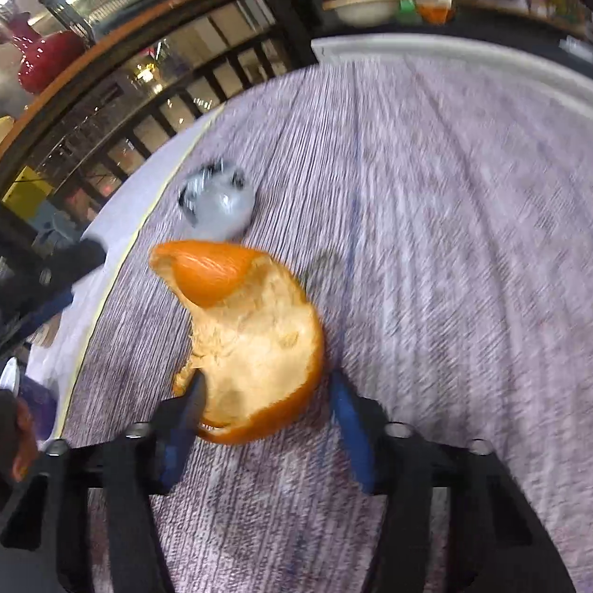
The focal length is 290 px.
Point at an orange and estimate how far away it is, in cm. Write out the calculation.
Location: (256, 338)
Endpoints: (225, 243), (262, 437)
Span in the image = √((262 − 225)² + (437 − 243)²) = 197 px
Physical span ≈ 7.8 cm
Depth = focal length × physical span ÷ span in the image = 290 × 7.8 ÷ 197 = 11.5 cm
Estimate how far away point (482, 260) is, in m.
0.123
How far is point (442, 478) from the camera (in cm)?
6.2
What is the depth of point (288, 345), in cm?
10.7
